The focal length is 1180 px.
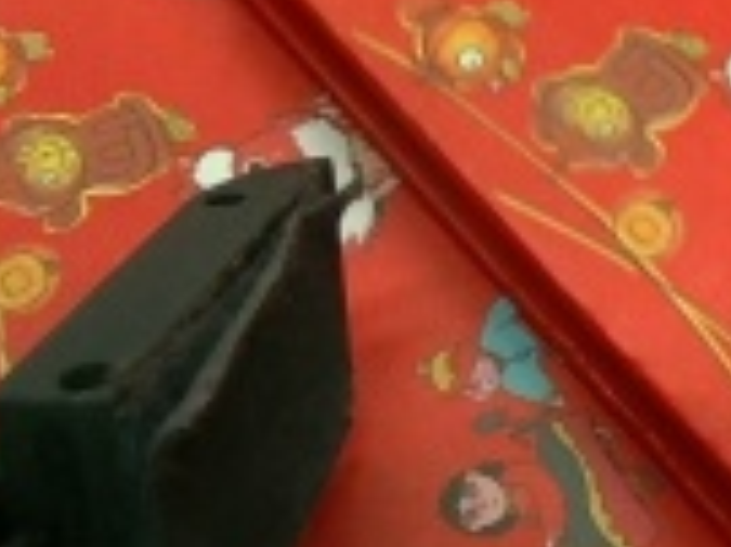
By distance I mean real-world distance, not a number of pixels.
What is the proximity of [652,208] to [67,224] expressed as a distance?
5.0 cm

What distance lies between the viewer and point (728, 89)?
10.2cm

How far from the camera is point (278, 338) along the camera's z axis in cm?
8.3

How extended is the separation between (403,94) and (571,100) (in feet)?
0.048

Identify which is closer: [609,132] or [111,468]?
[111,468]

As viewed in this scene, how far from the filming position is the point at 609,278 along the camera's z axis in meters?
0.095

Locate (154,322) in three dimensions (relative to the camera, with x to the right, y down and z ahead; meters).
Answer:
(-0.012, 0.003, 0.074)

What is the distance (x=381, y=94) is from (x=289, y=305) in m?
0.028

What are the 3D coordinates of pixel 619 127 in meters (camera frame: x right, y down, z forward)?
(0.022, -0.013, 0.101)

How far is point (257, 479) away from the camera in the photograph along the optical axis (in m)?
0.081

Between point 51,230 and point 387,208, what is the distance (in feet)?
0.092

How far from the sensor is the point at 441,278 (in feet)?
0.339

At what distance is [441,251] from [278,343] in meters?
0.025

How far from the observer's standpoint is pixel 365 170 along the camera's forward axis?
109 mm

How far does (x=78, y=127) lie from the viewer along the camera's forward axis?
11.3 cm

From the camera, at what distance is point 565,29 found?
10.6 centimetres

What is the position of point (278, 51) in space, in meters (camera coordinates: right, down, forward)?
(-0.008, -0.022, 0.117)

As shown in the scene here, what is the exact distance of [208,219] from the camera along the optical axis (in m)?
0.088
